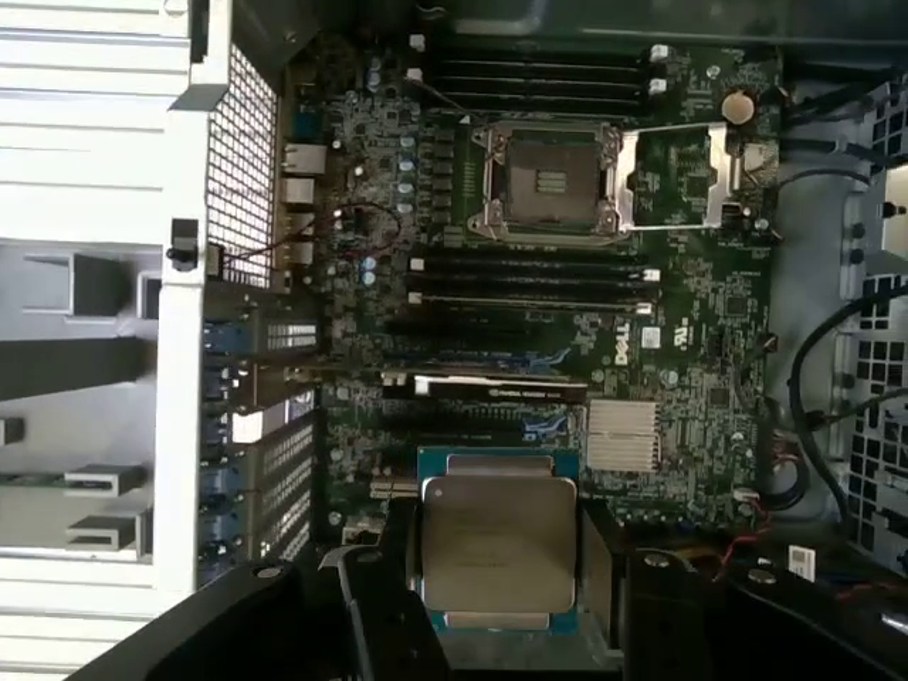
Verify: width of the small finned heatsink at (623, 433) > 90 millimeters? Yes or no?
no

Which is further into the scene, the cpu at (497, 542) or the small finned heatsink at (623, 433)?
small finned heatsink

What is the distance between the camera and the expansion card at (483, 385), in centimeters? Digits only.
29.0

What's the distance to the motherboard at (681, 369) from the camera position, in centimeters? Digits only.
36.1

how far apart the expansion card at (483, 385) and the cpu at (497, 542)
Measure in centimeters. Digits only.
13.9

